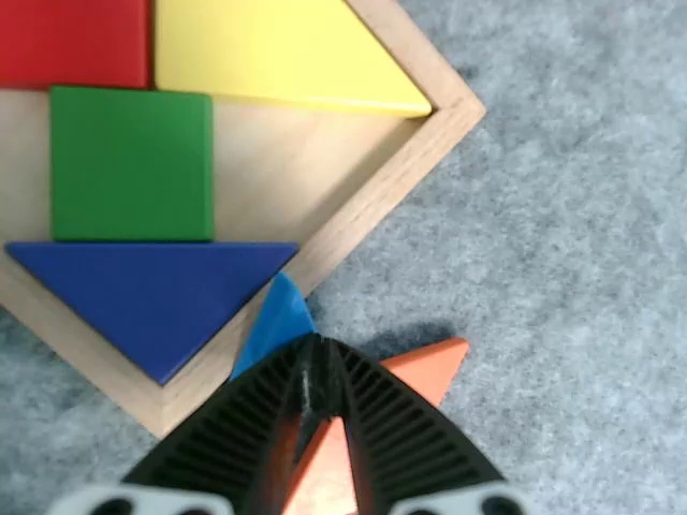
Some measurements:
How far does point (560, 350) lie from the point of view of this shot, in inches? ~5.8 inches
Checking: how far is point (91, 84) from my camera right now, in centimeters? ~11.1 centimeters
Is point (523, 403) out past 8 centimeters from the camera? yes
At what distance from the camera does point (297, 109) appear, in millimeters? ~128 millimeters
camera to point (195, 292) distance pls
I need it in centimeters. ~11.8 centimeters
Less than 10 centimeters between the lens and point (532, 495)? no
